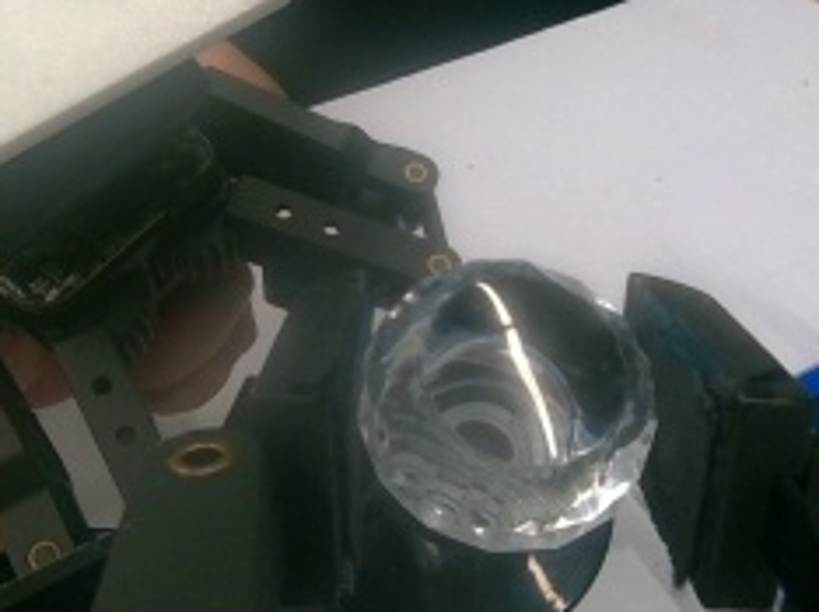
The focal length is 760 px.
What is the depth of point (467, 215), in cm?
36.3
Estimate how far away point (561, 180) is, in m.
0.373
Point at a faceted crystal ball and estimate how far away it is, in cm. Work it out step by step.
Location: (502, 403)
Endpoints: (440, 534), (567, 280)
Size in the image = sqrt((567 - 440)^2 + (534 - 280)^2) = 284 px
Physical size: about 3.4 cm
Distance from the camera = focal length * physical size / size in the image = 760 * 3.4 / 284 = 9.1 cm
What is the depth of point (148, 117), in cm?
13.5
